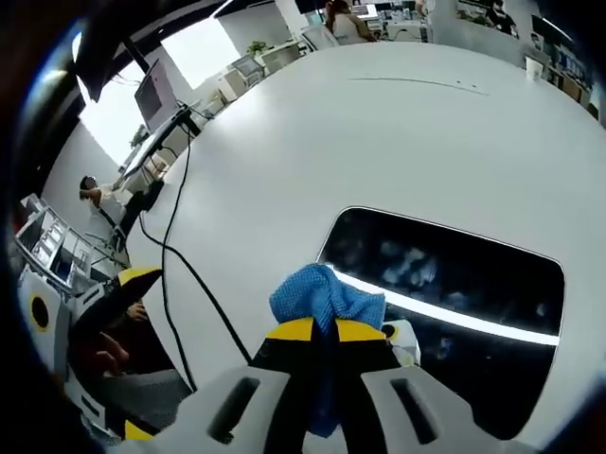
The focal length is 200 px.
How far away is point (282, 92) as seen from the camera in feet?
1.415

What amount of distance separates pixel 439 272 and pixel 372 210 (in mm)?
74

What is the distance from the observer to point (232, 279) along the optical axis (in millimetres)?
179

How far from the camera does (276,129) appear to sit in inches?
12.10

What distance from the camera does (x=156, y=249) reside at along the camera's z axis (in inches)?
10.60

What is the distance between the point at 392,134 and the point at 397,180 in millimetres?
78

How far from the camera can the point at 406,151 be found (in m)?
0.188

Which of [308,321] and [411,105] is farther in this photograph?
[411,105]

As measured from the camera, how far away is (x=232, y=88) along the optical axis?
114.86 inches

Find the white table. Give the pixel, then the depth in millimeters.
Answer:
(398, 132), 207 millimeters

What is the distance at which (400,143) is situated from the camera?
197 mm

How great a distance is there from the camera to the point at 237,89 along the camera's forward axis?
295.3cm

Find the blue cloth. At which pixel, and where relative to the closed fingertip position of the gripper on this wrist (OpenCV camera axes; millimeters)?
(327, 298), offset (-4, -16, -17)

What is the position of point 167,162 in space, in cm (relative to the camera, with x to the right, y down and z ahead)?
(-270.7, -124.2, 273.6)

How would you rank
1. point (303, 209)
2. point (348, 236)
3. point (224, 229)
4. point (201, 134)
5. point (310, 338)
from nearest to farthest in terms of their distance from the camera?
point (310, 338) → point (348, 236) → point (303, 209) → point (224, 229) → point (201, 134)

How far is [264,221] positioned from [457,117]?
29.2 centimetres

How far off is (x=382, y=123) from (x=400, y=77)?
0.709 feet

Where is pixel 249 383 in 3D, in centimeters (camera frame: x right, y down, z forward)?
(-2.3, 5.2, 5.0)

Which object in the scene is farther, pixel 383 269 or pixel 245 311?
pixel 245 311
